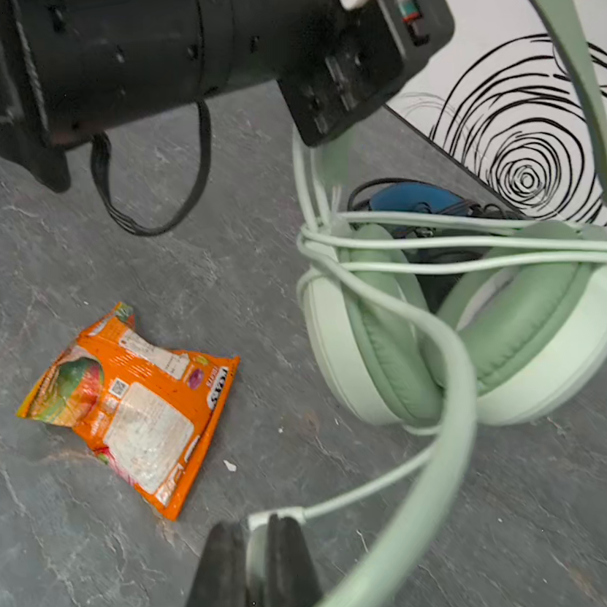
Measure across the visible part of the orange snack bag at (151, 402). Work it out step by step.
Actual span ≈ 13.7 cm
Edge pixels: (69, 346), (210, 443)
Apparent span = √((210 - 69)² + (443 - 346)²) = 171 px
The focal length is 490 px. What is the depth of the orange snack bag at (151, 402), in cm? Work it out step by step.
Distance = focal length · actual span / apparent span = 490 · 13.7 / 171 = 39.3 cm
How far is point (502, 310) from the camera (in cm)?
22.7
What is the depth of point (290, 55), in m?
0.169
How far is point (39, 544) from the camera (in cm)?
35.4
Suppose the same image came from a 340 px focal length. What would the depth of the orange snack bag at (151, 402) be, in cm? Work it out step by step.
Distance = focal length · actual span / apparent span = 340 · 13.7 / 171 = 27.2 cm
